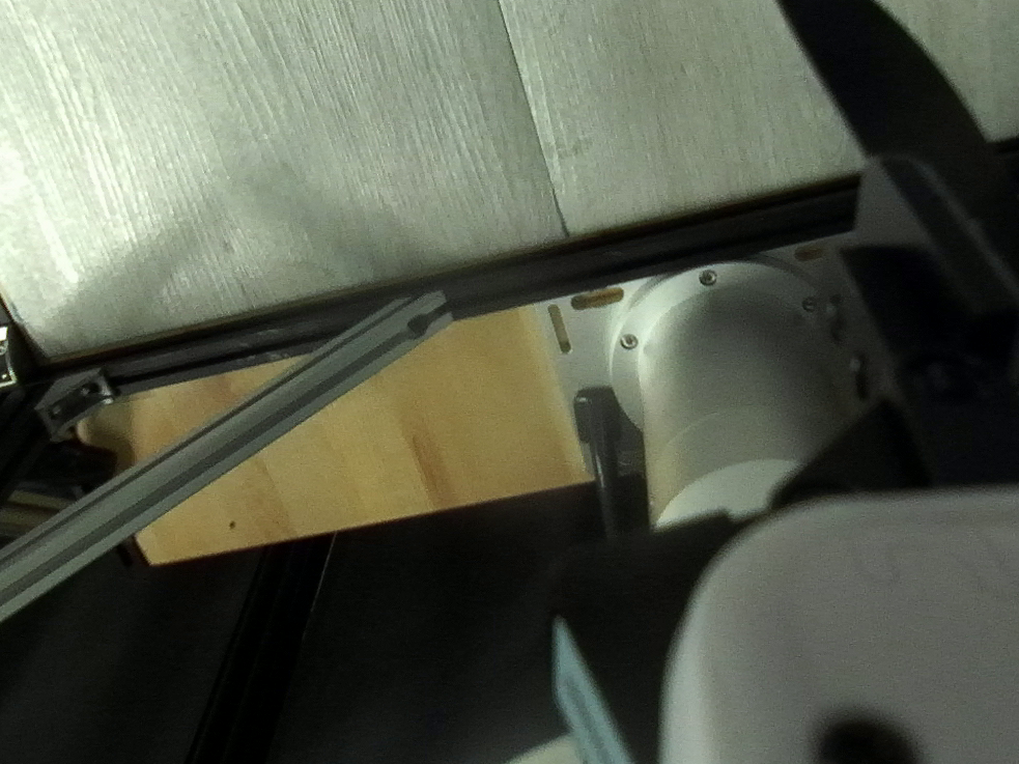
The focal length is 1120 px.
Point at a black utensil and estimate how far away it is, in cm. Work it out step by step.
Location: (844, 41)
Opposite edges: (827, 89), (910, 35)
Size in the image = √((910 − 827)² + (89 − 35)²) = 99 px
Actual size ≈ 1.6 cm
Distance = focal length × actual size ÷ size in the image = 1120 × 1.6 ÷ 99 = 18.1 cm
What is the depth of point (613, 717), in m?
0.092
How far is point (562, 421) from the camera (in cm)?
63.5
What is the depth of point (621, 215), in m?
0.574
